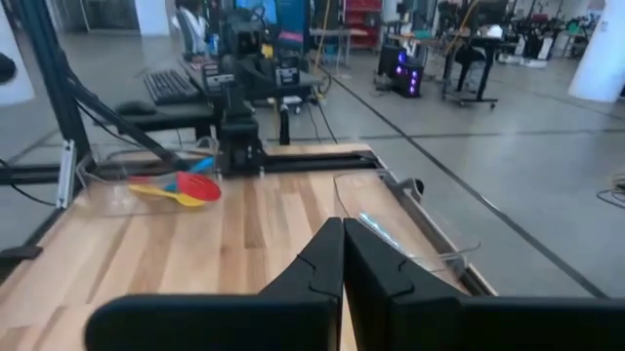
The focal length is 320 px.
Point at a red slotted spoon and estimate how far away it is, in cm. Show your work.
Position in the image: (196, 185)
Opposite edges: (177, 182), (220, 191)
Span in pixels = √((220 − 177)² + (191 − 182)²) = 44 px
Physical span ≈ 7.7 cm
Distance = focal length × physical span / span in pixels = 320 × 7.7 / 44 = 56.0 cm
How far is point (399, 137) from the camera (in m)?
3.454
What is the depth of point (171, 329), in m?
0.034
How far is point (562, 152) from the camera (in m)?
3.305
